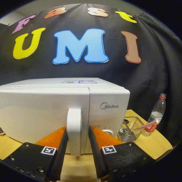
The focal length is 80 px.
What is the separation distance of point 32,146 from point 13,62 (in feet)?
2.382

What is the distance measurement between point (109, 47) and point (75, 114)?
0.520m

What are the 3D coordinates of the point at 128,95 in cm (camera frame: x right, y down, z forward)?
(6.4, 0.9, 13.1)

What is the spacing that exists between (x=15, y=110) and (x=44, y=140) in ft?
0.347

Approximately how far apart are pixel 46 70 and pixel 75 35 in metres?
0.339

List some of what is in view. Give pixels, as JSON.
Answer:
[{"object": "door handle", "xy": [74, 131]}, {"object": "wire basket", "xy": [129, 128]}]

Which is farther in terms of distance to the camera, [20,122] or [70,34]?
[70,34]

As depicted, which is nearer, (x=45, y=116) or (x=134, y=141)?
(x=45, y=116)

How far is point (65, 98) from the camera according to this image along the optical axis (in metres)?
0.118

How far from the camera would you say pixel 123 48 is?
46.1 centimetres

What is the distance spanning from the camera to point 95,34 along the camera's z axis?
1.416 ft

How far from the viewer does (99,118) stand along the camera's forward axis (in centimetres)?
13.4

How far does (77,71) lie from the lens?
489 mm

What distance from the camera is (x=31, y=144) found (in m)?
0.055

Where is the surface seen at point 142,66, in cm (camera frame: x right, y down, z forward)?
(38.1, -20.1, 48.7)

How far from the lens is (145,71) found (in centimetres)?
49.0

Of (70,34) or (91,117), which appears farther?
(70,34)

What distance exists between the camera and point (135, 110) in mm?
550
